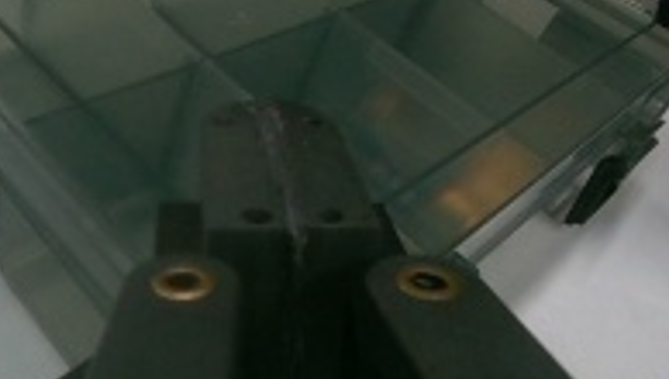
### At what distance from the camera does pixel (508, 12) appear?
Roughly 22.7 cm.

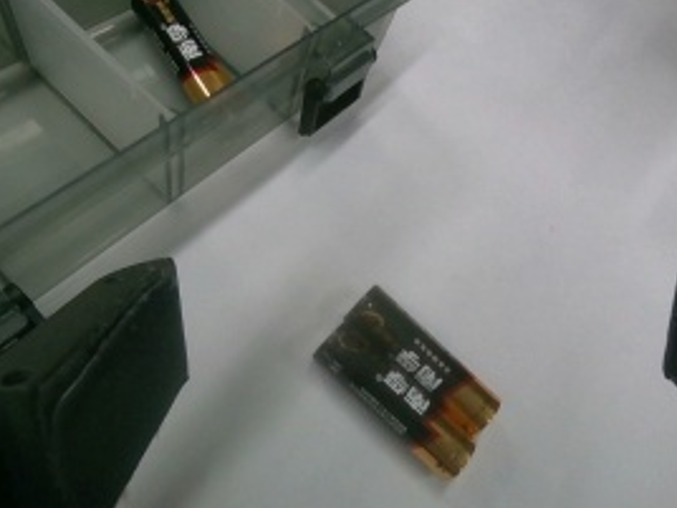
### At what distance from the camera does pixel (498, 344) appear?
Roughly 17.4 cm.

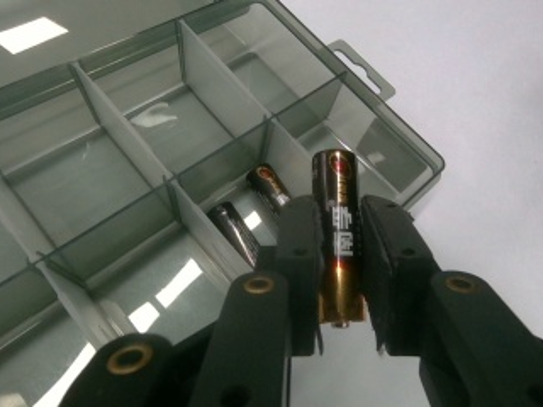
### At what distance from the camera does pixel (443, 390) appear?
Roughly 6.3 cm.

